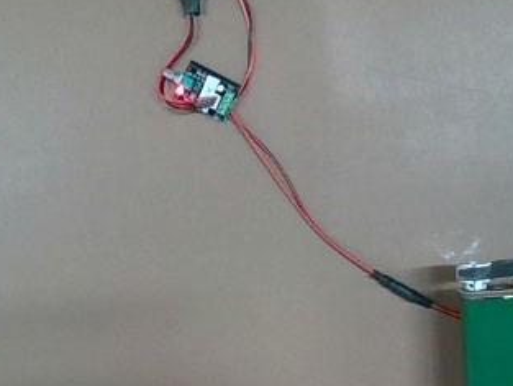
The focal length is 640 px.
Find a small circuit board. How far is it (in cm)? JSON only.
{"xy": [213, 94], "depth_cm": 54.8}
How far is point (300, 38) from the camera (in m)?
0.548
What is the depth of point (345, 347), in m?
0.584
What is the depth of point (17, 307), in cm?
59.9
